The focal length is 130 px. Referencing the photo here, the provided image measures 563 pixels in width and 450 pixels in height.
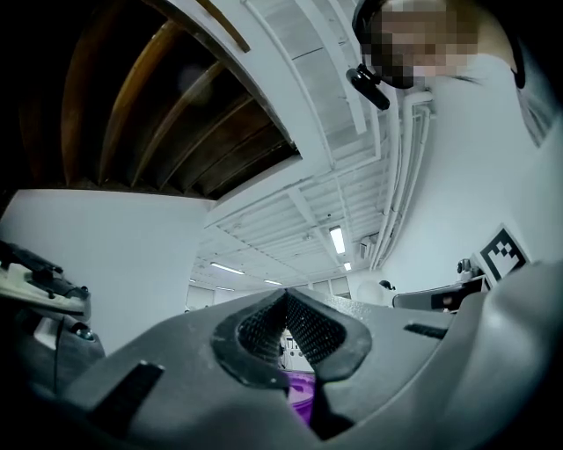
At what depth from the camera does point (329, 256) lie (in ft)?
12.315

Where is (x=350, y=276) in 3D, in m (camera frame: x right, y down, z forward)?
(2.666, 2.051, 4.735)

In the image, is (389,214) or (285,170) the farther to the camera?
(389,214)

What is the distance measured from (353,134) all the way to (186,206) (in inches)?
76.96

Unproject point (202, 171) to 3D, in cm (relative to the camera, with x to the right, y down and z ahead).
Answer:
(-74.1, -49.0, 107.2)

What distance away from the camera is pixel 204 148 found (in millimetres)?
899

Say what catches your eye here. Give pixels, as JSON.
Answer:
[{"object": "tub", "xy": [299, 400]}]

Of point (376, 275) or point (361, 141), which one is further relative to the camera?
point (376, 275)

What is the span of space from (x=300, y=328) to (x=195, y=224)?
5.621 ft

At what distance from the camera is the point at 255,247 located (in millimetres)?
3141

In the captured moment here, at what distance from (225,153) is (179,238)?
0.983 m

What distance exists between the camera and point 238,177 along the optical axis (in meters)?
1.524

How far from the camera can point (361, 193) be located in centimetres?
190.9

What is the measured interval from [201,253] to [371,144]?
4.226 meters

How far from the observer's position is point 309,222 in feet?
7.076

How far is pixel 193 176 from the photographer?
109.6 cm

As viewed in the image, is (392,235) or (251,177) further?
(392,235)

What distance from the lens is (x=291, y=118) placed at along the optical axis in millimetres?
871
